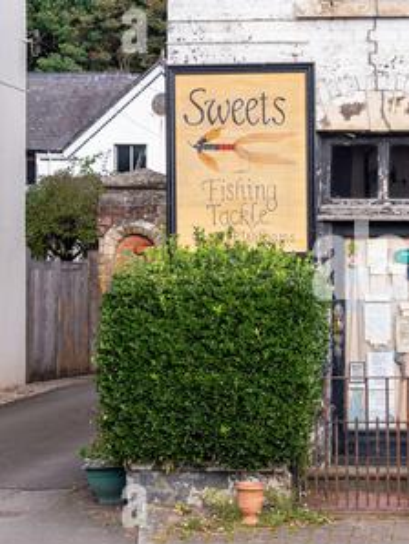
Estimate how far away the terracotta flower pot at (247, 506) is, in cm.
1779.7
